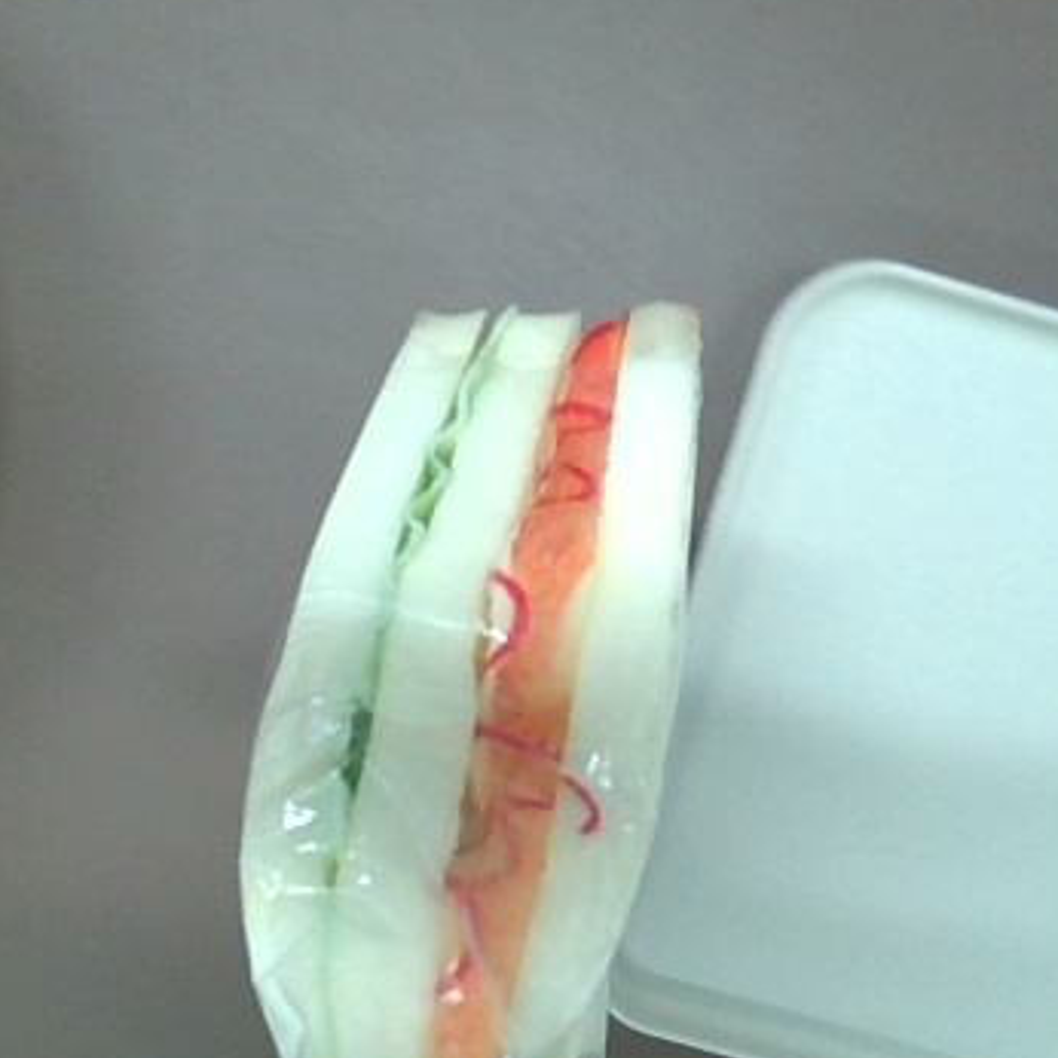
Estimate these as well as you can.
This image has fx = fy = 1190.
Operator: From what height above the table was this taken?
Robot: 39.4 cm
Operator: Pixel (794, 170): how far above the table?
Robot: 0.0 cm
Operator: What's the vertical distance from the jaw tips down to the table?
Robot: 24.5 cm
